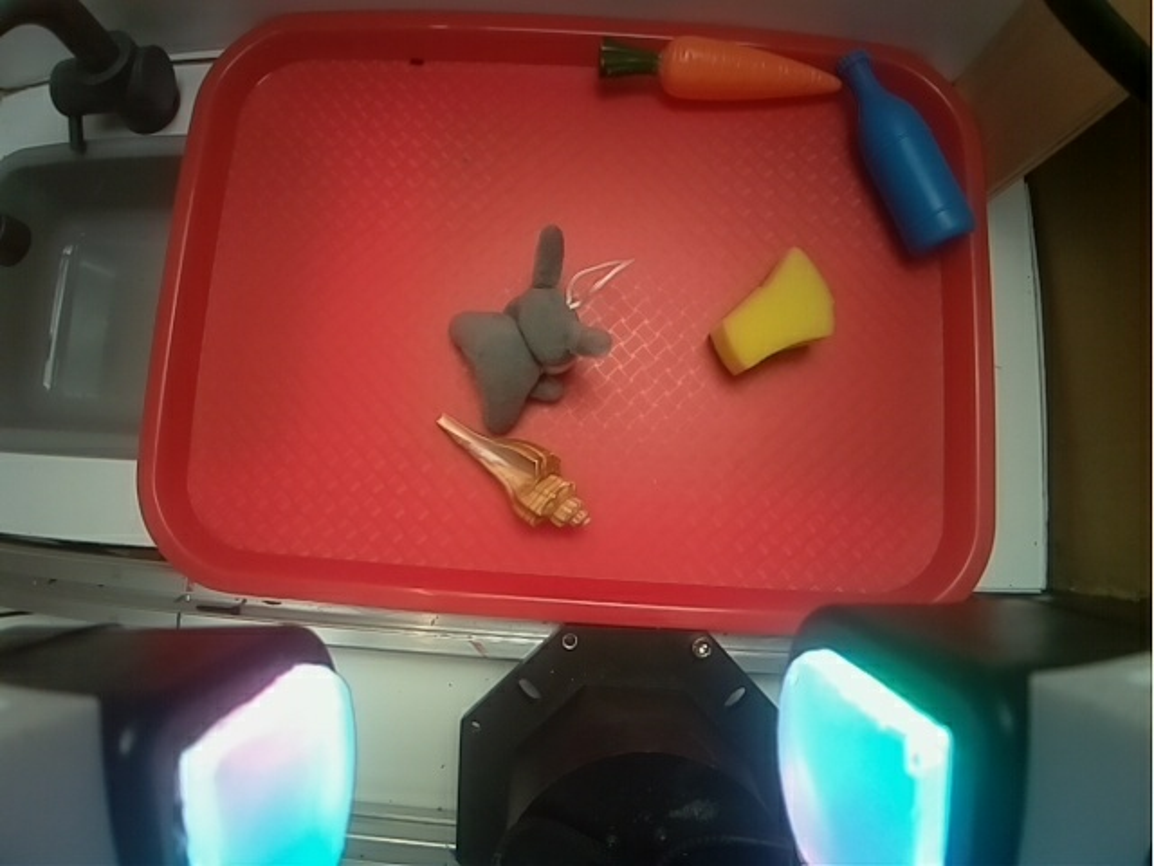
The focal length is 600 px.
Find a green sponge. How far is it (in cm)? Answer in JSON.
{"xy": [774, 316], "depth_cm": 26.6}
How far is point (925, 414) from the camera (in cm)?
28.9
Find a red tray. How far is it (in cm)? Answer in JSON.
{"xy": [327, 201], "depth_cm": 30.4}
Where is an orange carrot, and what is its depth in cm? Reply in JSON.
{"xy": [731, 69], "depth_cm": 28.8}
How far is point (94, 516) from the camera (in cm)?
29.4
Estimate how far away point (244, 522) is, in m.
0.289
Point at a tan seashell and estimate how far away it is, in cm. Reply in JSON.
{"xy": [520, 473], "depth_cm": 26.8}
